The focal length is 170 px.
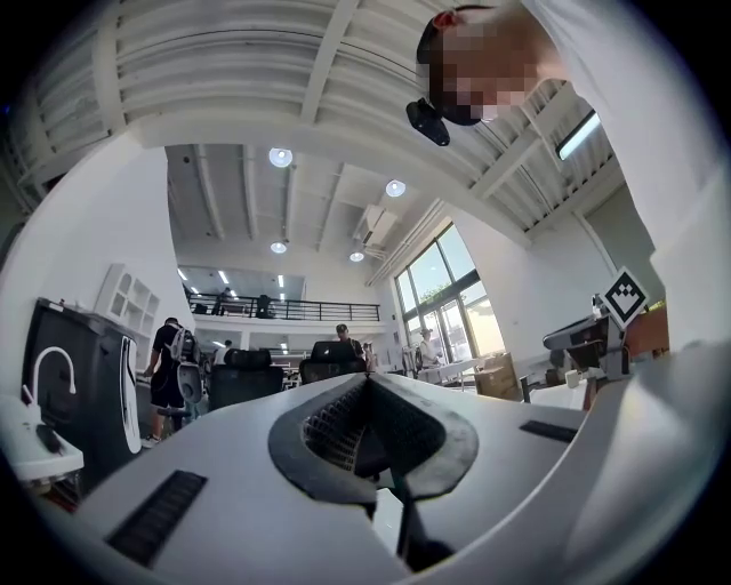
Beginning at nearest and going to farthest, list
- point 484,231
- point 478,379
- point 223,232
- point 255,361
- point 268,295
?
point 255,361
point 478,379
point 484,231
point 223,232
point 268,295

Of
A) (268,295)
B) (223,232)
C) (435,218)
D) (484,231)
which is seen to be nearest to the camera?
(484,231)

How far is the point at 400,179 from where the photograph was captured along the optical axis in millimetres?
1391

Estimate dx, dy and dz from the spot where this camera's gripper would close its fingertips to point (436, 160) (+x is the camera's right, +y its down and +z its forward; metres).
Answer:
(0.743, -1.397, 1.329)

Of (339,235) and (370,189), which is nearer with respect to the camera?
(370,189)

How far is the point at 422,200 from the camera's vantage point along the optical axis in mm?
5088

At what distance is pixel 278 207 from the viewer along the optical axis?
5.381 metres

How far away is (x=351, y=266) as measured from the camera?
784.9 cm

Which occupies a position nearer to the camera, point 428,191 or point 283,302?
point 428,191

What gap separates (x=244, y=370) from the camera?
3.448 ft

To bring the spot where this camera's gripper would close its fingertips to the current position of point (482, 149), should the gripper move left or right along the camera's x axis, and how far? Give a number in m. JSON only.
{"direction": "right", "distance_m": 1.248}

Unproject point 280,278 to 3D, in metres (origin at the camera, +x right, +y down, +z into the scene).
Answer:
(-3.368, -0.560, 6.640)

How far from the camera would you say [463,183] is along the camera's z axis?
1.689 metres

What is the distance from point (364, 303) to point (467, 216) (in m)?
5.115

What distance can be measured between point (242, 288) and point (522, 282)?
367.21 inches

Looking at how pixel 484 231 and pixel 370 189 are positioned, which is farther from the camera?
pixel 370 189

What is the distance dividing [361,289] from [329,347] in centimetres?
636.4

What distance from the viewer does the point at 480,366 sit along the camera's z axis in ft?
10.032

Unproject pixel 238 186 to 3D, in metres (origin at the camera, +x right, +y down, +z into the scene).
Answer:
(-3.955, -3.334, 4.274)

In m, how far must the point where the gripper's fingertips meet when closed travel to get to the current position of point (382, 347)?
7.384

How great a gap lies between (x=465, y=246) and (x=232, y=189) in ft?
23.360

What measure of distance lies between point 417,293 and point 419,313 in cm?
76.0

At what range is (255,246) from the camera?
6.251m

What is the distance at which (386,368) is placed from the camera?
6287 mm

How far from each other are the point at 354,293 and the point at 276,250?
3586 mm

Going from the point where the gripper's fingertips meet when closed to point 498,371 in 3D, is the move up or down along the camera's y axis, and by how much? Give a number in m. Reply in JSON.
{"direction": "down", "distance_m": 1.388}

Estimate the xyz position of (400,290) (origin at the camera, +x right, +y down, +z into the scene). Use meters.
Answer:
(1.512, -0.047, 6.956)
